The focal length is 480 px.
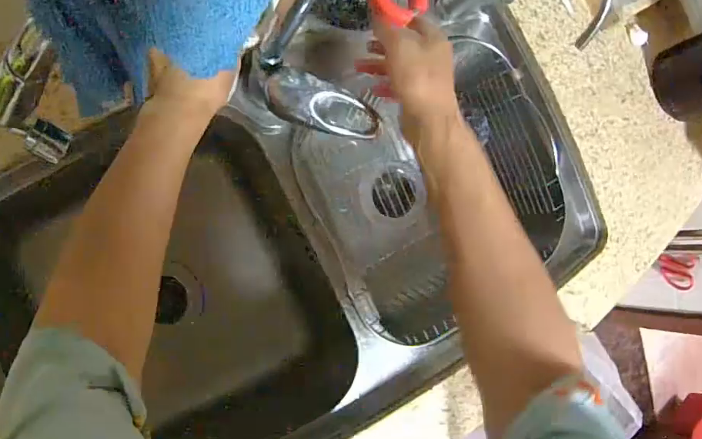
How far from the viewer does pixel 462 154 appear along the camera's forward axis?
342 mm

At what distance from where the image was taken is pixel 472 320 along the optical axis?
13.44 inches

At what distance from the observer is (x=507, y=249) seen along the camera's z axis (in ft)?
1.090

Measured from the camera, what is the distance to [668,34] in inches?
24.93

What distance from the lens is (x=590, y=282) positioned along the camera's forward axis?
0.576m

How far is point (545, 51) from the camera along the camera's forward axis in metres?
0.571

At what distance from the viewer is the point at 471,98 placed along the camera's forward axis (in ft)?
2.040

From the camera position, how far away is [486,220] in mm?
336

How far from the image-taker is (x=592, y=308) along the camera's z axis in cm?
58.2
